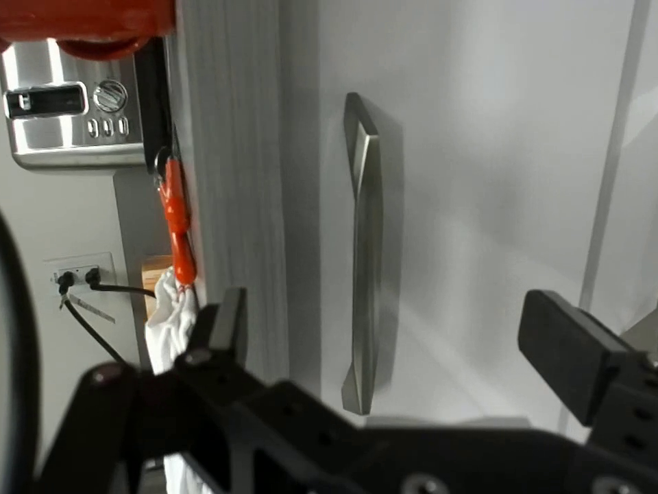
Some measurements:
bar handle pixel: (x=367, y=261)
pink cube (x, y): no pink cube visible
